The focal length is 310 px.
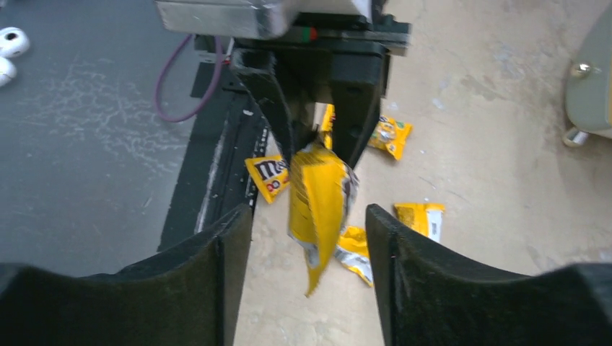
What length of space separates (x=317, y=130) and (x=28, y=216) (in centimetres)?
44.4

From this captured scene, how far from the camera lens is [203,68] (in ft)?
1.633

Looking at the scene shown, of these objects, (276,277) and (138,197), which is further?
(138,197)

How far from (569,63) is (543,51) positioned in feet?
0.144

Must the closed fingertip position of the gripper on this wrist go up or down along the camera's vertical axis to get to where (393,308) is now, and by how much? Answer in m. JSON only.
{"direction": "down", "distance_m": 0.028}

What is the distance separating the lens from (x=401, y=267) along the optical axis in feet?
0.308

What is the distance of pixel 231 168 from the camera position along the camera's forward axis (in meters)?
0.442

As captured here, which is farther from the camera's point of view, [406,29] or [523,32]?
[523,32]

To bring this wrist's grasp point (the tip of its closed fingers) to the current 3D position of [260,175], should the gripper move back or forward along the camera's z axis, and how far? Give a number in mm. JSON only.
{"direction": "forward", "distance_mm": 263}

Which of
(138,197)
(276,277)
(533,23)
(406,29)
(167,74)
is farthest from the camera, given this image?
(533,23)

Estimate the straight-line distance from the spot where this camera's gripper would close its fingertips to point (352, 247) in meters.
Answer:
0.244

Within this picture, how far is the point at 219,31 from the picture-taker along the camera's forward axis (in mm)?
95

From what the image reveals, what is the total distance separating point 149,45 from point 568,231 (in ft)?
2.243

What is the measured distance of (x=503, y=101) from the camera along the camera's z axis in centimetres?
47.9

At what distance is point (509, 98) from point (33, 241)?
70.8cm

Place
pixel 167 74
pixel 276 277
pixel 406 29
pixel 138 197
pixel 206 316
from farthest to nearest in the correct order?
pixel 167 74
pixel 138 197
pixel 276 277
pixel 406 29
pixel 206 316

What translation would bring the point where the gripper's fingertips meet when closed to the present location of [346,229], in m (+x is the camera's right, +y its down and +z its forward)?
(0.046, 0.051, 0.254)

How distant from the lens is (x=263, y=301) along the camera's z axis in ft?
1.273

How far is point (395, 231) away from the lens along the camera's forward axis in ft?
0.345

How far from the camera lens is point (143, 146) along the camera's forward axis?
453mm

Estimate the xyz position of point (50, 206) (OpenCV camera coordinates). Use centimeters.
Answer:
(-35.8, 3.9, 42.5)

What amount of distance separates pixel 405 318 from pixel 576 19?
0.687 meters

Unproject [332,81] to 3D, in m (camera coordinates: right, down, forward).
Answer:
(0.009, -0.042, 0.134)

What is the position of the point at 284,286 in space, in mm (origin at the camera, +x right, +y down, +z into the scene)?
(-34, 136, 394)

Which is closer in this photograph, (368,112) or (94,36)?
(368,112)

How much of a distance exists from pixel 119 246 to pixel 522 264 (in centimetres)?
52.3

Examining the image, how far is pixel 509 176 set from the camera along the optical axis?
0.438 meters
